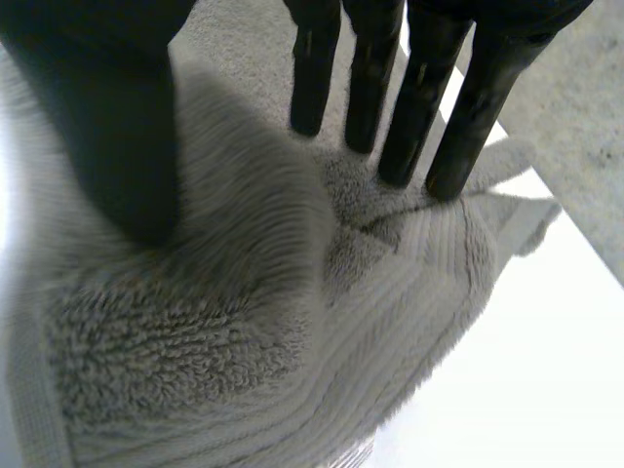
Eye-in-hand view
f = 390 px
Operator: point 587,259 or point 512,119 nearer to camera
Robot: point 587,259
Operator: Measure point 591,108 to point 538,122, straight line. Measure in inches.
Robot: 2.4
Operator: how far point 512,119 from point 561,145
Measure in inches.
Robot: 3.0
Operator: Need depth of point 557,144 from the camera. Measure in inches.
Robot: 20.8
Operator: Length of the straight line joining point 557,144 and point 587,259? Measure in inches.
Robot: 6.6
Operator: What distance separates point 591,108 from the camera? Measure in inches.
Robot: 19.5
